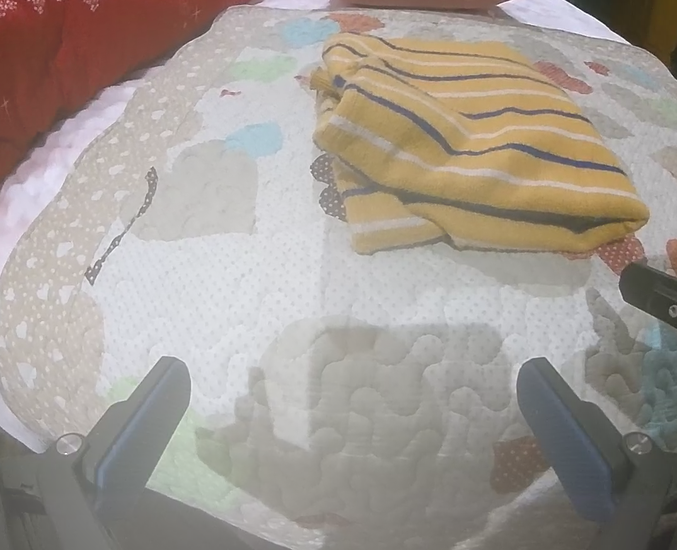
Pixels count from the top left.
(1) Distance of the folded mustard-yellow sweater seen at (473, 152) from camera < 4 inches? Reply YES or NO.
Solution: NO
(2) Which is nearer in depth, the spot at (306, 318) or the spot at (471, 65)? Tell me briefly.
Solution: The spot at (306, 318) sits closer.
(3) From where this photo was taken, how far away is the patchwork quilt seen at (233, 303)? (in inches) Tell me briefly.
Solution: 7.8 inches.
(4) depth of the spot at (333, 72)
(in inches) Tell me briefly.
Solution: Roughly 8.8 inches from the viewpoint.
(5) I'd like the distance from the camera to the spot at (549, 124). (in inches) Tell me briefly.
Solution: Around 8.1 inches.
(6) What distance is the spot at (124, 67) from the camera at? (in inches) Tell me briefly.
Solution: It's 16.5 inches away.
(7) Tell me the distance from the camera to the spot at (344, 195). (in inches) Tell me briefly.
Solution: 8.1 inches.
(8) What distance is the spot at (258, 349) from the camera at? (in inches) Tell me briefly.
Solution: 7.3 inches, roughly.
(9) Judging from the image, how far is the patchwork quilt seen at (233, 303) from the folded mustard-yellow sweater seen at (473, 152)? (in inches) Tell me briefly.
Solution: roughly 6.1 inches
